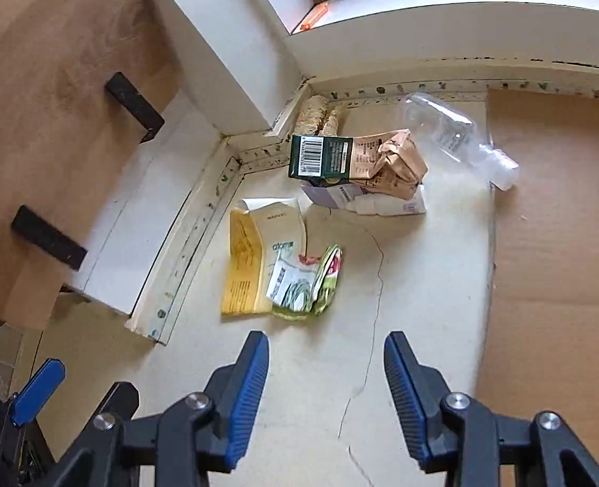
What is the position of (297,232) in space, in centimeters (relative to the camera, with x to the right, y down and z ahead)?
(-0.2, -1.0, 31.4)

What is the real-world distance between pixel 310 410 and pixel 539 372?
0.555ft

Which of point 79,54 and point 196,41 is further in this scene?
point 196,41

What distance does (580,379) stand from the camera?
0.135 meters

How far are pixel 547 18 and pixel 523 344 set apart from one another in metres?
0.311

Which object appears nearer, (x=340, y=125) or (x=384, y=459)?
(x=384, y=459)

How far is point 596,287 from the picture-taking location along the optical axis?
0.155 m

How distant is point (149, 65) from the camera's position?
26.8 cm

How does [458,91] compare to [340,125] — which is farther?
[340,125]

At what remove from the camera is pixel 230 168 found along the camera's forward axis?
0.422m

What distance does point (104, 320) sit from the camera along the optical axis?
0.432 m

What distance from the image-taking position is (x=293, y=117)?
38.0 centimetres

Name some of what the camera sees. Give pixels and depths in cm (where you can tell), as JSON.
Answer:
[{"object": "flattened yellow carton", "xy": [248, 269], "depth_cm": 32.3}, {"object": "clear plastic bottle", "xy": [457, 137]}, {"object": "dark green box", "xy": [322, 156], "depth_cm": 26.0}, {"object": "crumpled green wrapper", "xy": [309, 285], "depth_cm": 28.0}, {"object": "cardboard sheet", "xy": [573, 235], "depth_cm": 18.1}]

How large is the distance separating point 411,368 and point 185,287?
32.4 centimetres

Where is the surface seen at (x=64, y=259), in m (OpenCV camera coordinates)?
(-0.199, 0.011, 0.221)

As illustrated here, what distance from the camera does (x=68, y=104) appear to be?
19.9 cm

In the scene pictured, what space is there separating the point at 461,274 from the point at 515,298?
1.88 inches

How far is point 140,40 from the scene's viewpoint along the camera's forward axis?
0.794 ft
